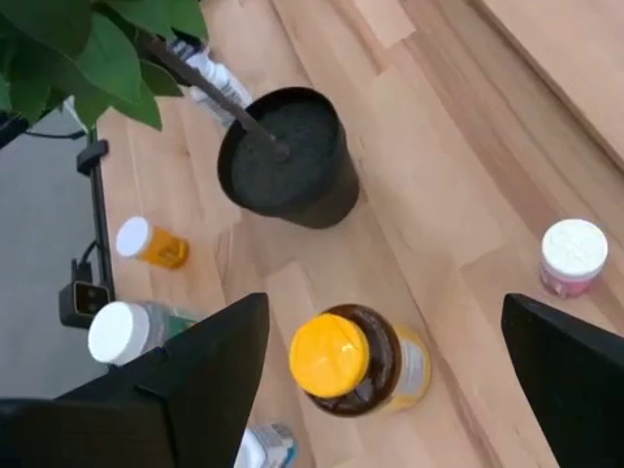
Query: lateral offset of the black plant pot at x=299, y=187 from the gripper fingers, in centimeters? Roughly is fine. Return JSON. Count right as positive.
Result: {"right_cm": -5}
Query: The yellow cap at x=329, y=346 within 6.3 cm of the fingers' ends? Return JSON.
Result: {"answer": false}
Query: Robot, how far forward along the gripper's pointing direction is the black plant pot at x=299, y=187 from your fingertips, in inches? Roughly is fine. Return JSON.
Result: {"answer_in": 10}
